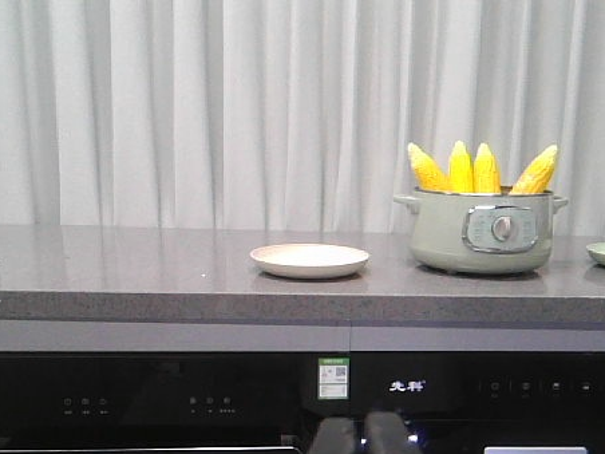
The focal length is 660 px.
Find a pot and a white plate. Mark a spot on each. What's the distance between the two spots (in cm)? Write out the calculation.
Pot: at (466, 233), depth ≈ 102.0 cm
White plate: at (289, 260), depth ≈ 108.4 cm
Offset across the image ≈ 28.1 cm
Depth offset = 108.4 - 102.0 = 6.4 cm
Distance = √(offset across the image² + depth offset²) = √(28.1² + 6.4²) = 28.8 cm
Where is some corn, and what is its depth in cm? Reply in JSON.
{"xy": [534, 181], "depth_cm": 112.7}
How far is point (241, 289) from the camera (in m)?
0.94
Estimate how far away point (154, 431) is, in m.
0.97
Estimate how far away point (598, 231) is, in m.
1.59
